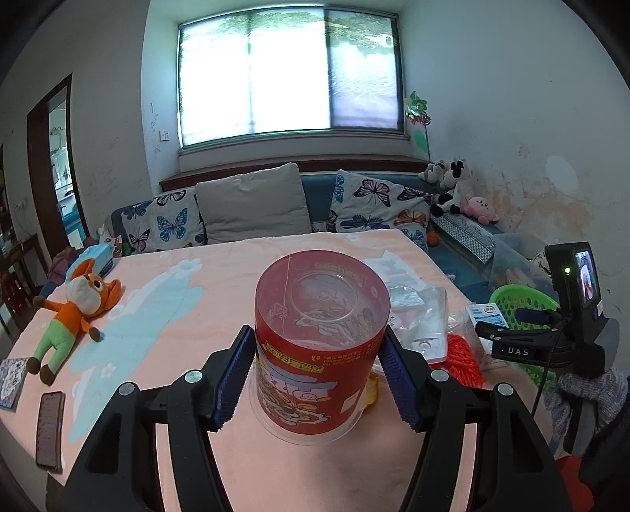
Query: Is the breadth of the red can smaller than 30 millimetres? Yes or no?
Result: No
